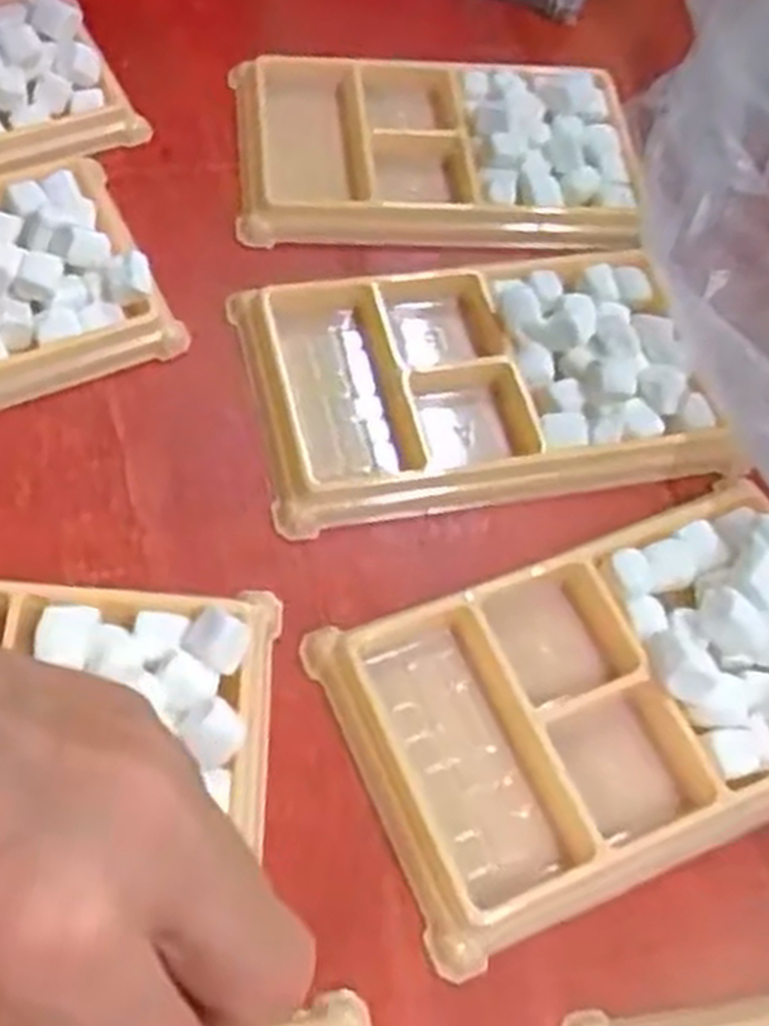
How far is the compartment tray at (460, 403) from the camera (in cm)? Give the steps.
Opposite edges: (269, 510), (732, 438)
Real size ≈ 13.1 cm
Size in the image = √((732 - 269)² + (510 - 438)²) = 469 px
Focal length ≈ 1120 px
Distance = focal length × real size / size in the image = 1120 × 13.1 / 469 = 31.3 cm
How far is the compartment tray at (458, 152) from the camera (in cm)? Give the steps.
Opposite edges: (238, 152), (631, 154)
Real size ≈ 12.7 cm
Size in the image = √((631 - 238)² + (154 - 152)²) = 393 px
Distance = focal length × real size / size in the image = 1120 × 12.7 / 393 = 36.2 cm
